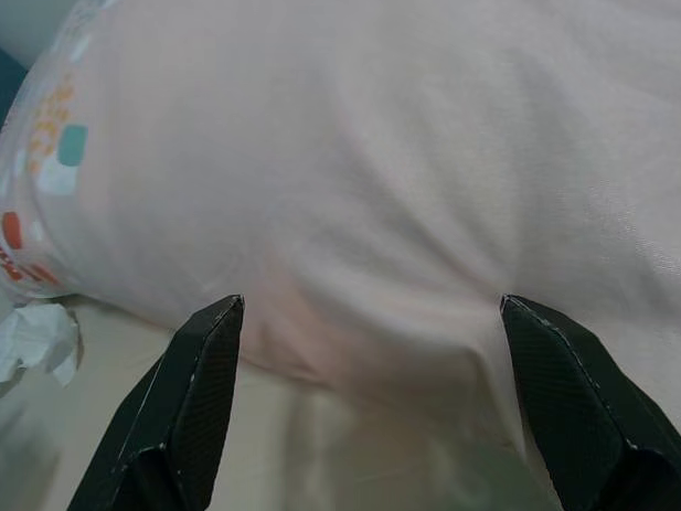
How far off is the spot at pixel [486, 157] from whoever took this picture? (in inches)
3.9 inches.
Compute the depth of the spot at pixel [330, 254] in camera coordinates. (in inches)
5.0 inches.
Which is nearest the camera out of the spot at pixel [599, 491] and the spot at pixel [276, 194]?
The spot at pixel [599, 491].
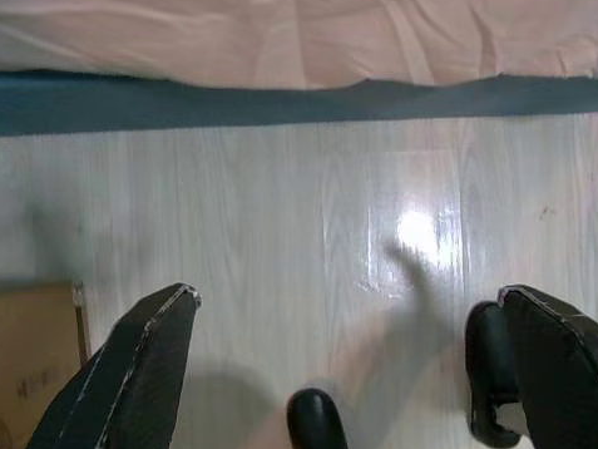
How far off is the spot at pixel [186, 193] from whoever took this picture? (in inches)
27.1 inches.
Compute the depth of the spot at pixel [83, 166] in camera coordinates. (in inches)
27.2 inches.
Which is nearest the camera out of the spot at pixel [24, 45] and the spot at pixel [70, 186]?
The spot at pixel [24, 45].
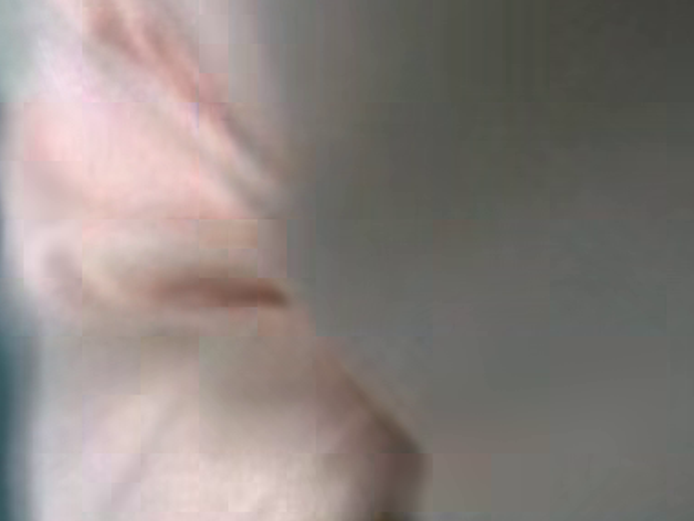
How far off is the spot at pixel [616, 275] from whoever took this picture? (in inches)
3.3 inches.
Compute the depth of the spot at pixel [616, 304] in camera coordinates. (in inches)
3.2 inches.
